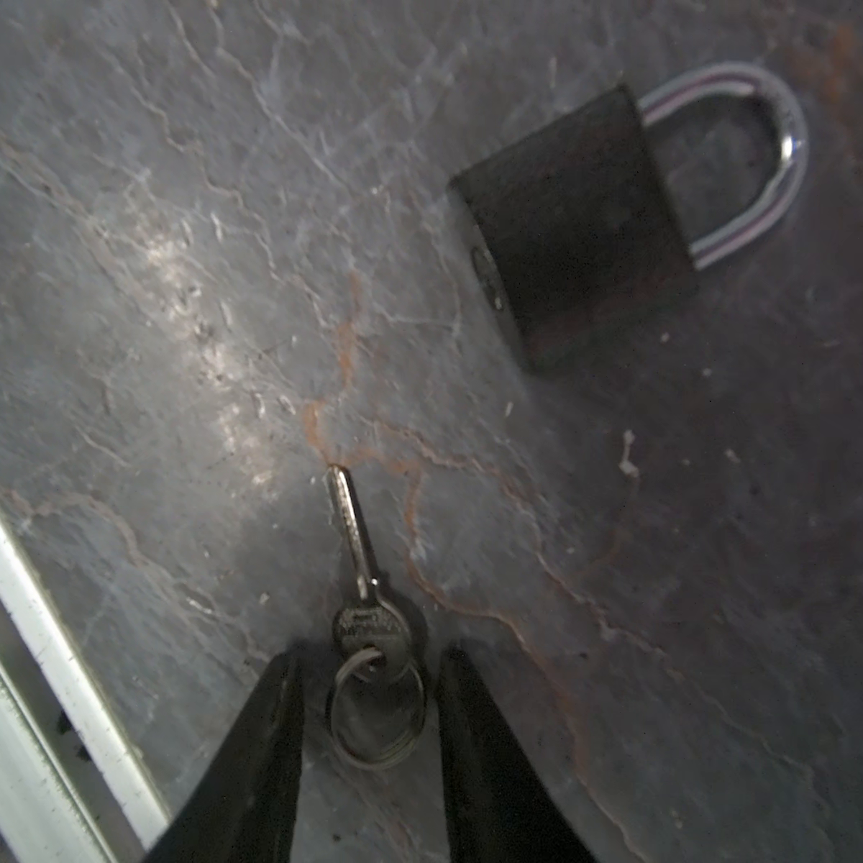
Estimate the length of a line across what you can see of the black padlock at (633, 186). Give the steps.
Physical size ≈ 3.1 cm
Edge pixels: (588, 102), (691, 292)
Size in pixels = sqrt((691 - 588)^2 + (292 - 102)^2) = 216 px
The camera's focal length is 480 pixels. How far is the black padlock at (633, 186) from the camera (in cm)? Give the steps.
Depth = focal length * physical size / size in pixels = 480 * 3.1 / 216 = 6.9 cm
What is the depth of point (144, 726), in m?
0.103
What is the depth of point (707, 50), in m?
0.079
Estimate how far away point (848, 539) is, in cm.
8.9
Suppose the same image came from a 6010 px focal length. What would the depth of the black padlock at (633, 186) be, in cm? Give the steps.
Depth = focal length * physical size / size in pixels = 6010 * 3.1 / 216 = 86.3 cm
